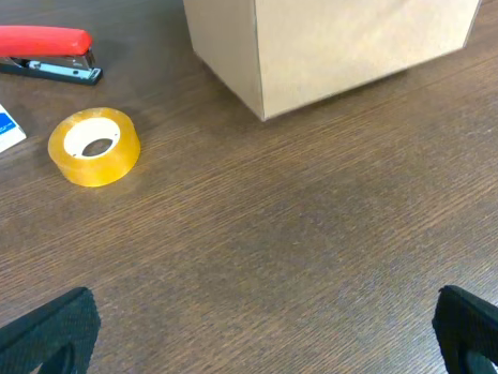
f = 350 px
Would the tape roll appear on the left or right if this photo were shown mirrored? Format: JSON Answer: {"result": "right"}
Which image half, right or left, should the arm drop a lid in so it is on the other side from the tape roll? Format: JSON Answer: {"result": "right"}
